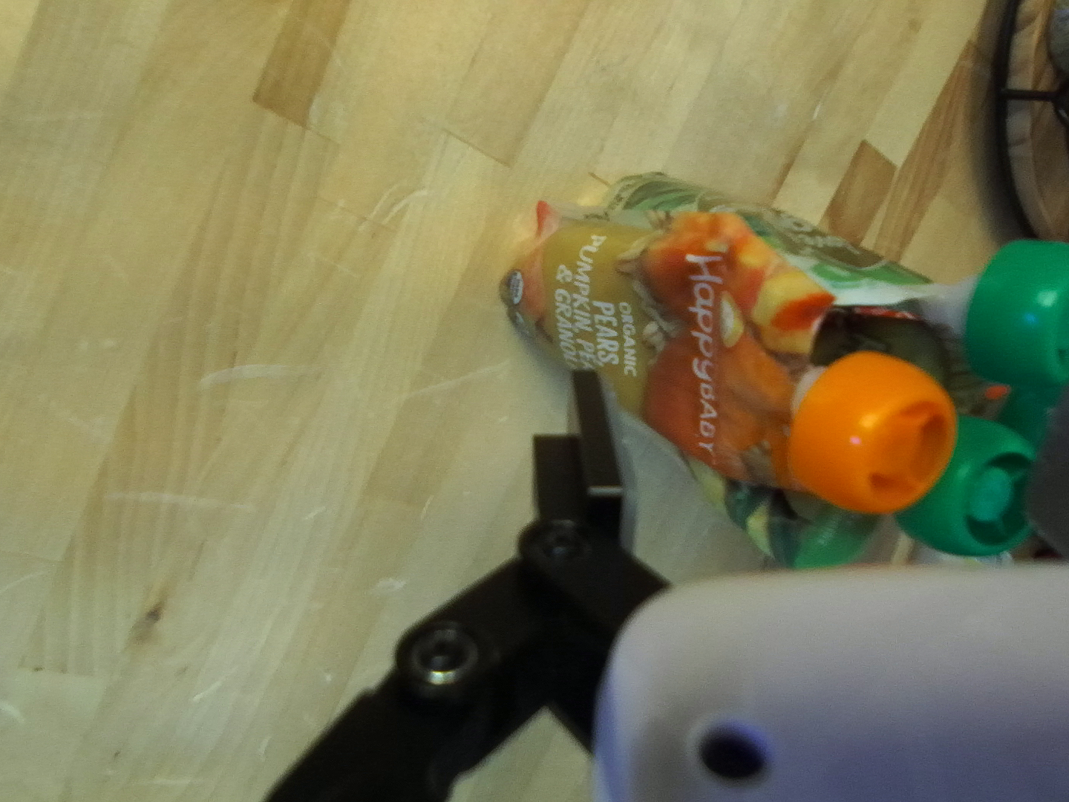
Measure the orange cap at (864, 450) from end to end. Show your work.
Real span: about 3.1 cm
Edges: (837, 505), (908, 363)
Span in the image = sqrt((908 - 837)^2 + (505 - 363)^2) = 159 px
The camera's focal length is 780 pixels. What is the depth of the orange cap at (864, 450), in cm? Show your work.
Distance = focal length * real span / span in the image = 780 * 3.1 / 159 = 15.2 cm
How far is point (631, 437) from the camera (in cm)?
33.1
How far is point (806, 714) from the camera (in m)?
0.067
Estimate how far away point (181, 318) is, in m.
0.242
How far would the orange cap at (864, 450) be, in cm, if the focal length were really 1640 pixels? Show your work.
Distance = focal length * real span / span in the image = 1640 * 3.1 / 159 = 32.0 cm
